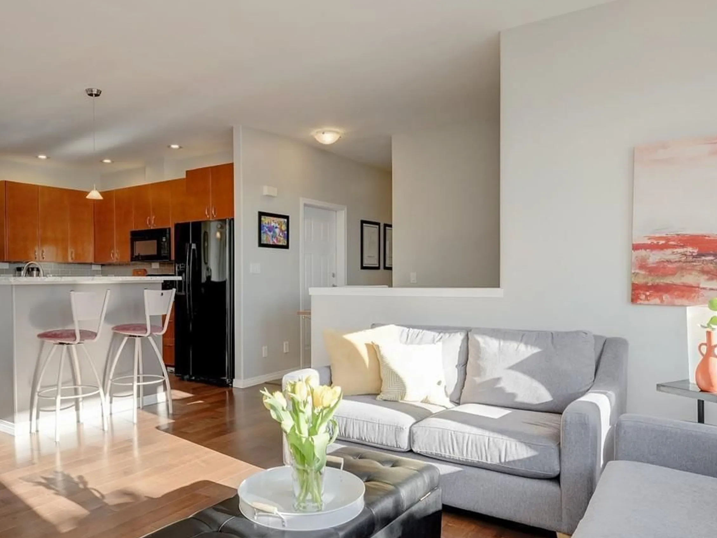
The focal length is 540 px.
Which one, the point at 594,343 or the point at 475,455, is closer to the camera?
the point at 475,455

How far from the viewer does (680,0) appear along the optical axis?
3259 mm

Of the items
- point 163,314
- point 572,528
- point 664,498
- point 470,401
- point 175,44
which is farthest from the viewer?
point 163,314

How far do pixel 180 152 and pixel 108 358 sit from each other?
126 inches

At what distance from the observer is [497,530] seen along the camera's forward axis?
97.2 inches

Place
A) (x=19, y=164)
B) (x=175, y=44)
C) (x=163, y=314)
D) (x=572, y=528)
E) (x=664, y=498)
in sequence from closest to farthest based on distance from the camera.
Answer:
(x=664, y=498)
(x=572, y=528)
(x=175, y=44)
(x=163, y=314)
(x=19, y=164)

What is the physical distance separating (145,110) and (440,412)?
3970mm

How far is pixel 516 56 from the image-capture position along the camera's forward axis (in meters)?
3.70

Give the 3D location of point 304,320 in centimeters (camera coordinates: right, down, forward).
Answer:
(-68, 63, 649)

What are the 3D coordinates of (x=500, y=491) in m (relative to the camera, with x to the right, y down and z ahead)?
(0.63, 1.00, 2.43)

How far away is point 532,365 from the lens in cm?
298

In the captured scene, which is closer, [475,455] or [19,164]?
[475,455]

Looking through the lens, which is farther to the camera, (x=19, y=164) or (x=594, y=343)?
(x=19, y=164)

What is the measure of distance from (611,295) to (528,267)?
509 millimetres

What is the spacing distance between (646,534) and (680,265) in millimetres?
2136

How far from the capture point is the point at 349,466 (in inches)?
79.5

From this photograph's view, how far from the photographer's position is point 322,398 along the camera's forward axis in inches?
62.6

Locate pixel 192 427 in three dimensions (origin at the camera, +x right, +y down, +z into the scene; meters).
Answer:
(-1.28, 1.21, 3.97)

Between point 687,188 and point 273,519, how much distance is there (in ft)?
9.53

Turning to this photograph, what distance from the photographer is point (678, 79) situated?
10.7ft

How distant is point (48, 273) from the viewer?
688cm

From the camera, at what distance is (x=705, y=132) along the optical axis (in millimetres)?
3191

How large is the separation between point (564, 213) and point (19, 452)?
12.5 ft
